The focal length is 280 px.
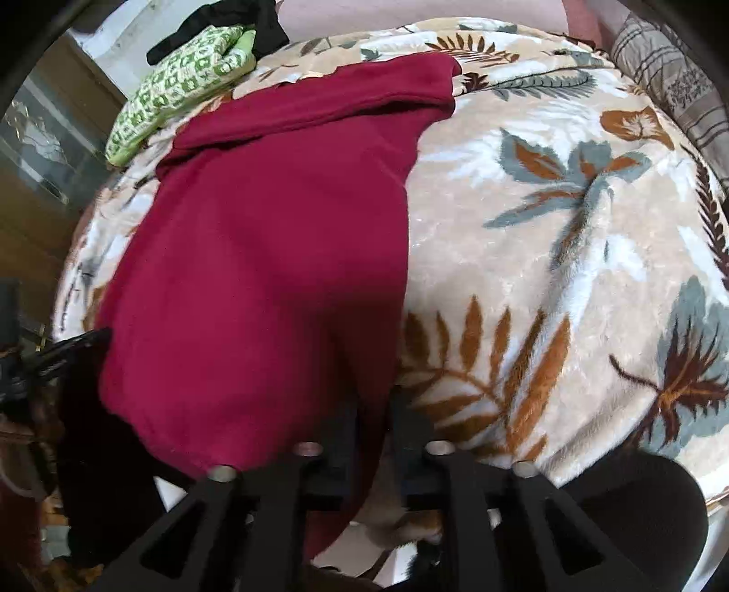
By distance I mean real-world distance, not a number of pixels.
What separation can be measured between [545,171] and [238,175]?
25.2 centimetres

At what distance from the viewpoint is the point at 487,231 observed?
0.14 m

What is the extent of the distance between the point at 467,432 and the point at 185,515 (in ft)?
0.37

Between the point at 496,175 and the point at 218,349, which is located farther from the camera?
the point at 496,175

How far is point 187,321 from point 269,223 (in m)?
0.08

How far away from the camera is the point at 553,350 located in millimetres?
98

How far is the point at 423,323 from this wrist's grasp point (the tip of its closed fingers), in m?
0.04

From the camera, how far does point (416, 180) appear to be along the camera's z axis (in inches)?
6.73

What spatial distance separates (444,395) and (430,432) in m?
0.04

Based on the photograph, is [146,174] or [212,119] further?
[146,174]

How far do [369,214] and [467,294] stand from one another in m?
0.07

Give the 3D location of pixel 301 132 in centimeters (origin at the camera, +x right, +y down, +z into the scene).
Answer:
(-6.2, -17.9, 21.6)

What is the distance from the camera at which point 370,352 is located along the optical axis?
12.5cm

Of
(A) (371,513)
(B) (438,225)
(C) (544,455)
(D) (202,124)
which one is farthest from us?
(D) (202,124)

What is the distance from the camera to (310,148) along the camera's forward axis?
19.7 cm

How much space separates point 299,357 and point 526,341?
0.349 feet

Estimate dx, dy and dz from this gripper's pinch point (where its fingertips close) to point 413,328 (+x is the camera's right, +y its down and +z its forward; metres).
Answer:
(0.022, -0.034, 0.006)

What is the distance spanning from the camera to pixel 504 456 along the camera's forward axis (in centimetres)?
9.9

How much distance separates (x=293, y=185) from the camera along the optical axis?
0.583 ft

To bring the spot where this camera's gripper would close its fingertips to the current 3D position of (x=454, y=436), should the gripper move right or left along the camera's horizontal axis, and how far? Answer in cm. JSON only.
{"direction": "right", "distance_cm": 3.8}

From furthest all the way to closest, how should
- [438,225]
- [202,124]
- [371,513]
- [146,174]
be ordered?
[146,174] → [202,124] → [438,225] → [371,513]

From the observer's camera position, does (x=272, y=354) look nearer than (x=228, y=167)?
Yes

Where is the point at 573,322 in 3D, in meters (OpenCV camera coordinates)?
(0.090, 0.000, 0.098)

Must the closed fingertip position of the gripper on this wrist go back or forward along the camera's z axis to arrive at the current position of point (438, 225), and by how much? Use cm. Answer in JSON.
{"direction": "forward", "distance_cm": 2.4}

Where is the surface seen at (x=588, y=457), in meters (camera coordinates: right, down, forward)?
(0.105, 0.064, 0.091)

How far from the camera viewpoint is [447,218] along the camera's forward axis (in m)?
0.15

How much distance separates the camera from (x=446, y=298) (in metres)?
0.14
